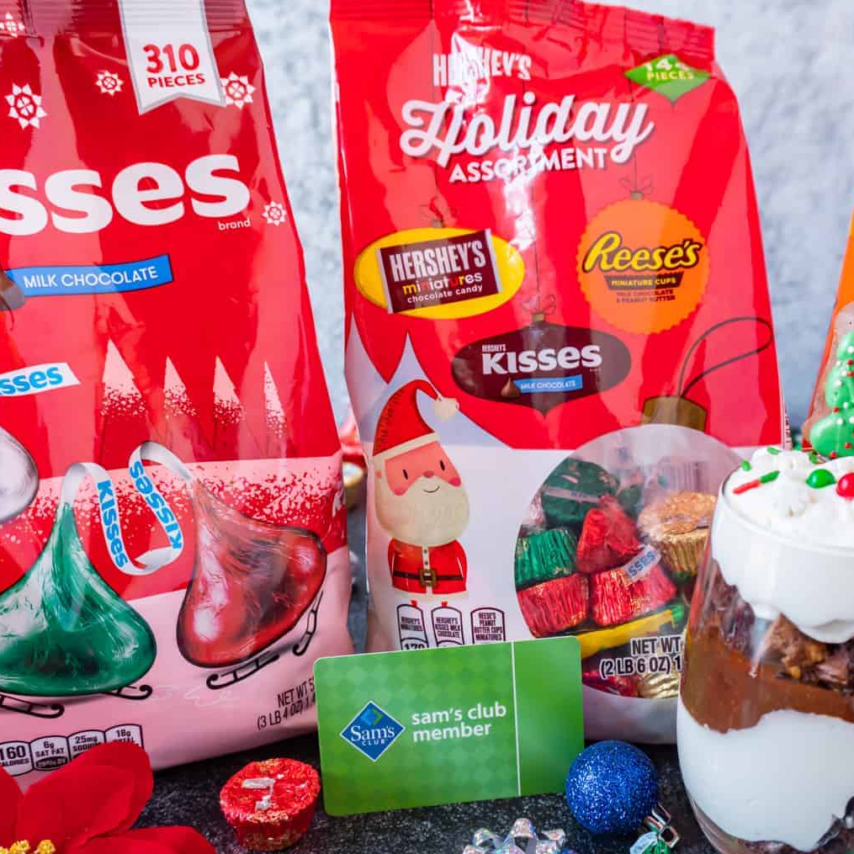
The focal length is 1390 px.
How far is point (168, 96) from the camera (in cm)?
43.6
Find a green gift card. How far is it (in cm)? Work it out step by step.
Pixel: (447, 725)
Endpoints: (320, 744), (580, 704)
Span in pixels = sqrt((580 - 320)^2 + (744 - 704)^2) = 263 px
True span: about 8.6 cm
Distance = focal length * true span / span in pixels = 1390 * 8.6 / 263 = 45.5 cm
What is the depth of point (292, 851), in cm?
44.0
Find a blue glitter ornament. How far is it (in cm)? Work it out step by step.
Pixel: (611, 787)
Endpoints: (600, 835), (621, 742)
Span in pixels = sqrt((621 - 600)^2 + (835 - 742)^2) = 95 px
True span: about 3.0 cm
Distance = focal length * true span / span in pixels = 1390 * 3.0 / 95 = 43.9 cm
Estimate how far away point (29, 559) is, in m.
0.445
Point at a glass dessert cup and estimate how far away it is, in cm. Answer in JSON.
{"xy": [846, 708], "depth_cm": 36.2}
